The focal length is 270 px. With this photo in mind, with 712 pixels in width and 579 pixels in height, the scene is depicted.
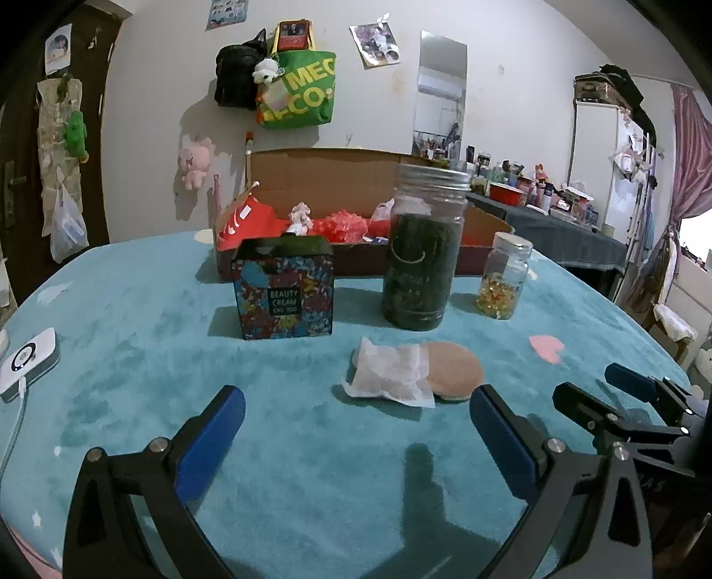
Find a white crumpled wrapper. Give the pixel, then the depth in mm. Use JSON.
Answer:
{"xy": [389, 373], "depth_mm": 155}

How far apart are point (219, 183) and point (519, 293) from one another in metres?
1.349

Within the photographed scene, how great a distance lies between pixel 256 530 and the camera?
8.1cm

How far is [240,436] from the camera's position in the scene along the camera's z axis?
0.122 meters

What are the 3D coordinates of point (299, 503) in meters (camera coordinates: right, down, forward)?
(-0.025, 0.085, 0.095)

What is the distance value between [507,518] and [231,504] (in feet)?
0.418

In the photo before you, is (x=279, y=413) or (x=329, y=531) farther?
(x=279, y=413)

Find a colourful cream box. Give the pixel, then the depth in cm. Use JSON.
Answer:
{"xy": [285, 293], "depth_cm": 17.7}

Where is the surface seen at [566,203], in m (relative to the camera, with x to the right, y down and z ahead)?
(1.214, -0.612, 1.142)

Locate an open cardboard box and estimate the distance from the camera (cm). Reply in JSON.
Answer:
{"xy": [356, 191], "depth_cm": 48.2}

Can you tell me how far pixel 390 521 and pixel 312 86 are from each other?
4.073 ft

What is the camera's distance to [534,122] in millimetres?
1174

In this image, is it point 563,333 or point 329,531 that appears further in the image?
point 563,333

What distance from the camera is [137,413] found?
0.381ft

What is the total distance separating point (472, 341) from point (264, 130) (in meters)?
1.308

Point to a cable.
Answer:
(22, 393)

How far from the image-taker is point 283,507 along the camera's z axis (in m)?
0.093

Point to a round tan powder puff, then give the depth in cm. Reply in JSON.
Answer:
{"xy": [453, 368], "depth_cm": 16.4}

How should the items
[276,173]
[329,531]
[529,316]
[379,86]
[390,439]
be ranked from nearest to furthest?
[329,531] < [390,439] < [529,316] < [276,173] < [379,86]

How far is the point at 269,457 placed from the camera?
4.51 inches

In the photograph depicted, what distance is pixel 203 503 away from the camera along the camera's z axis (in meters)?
0.085

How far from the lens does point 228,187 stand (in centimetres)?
113.8
